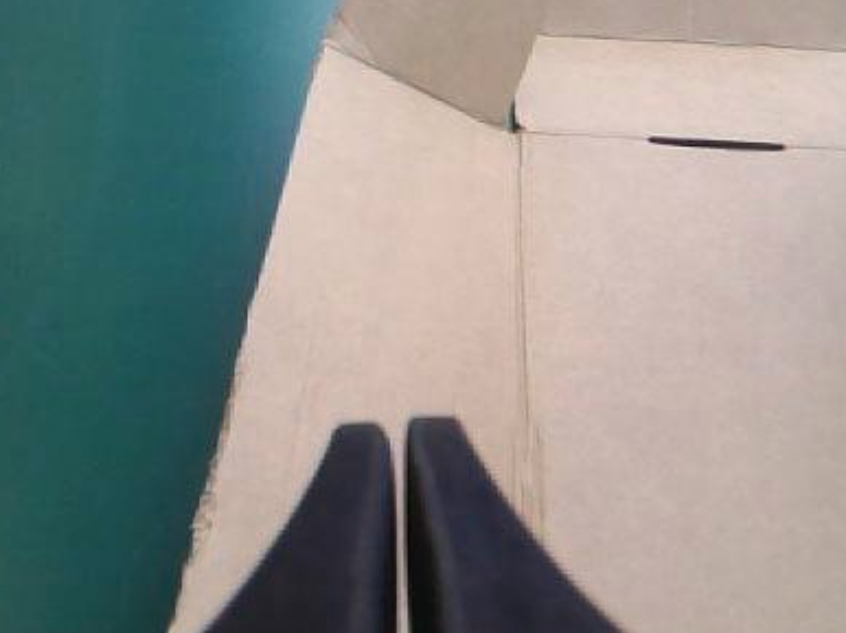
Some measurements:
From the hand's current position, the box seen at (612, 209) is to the right.
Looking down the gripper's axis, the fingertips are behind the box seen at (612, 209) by 10 in.
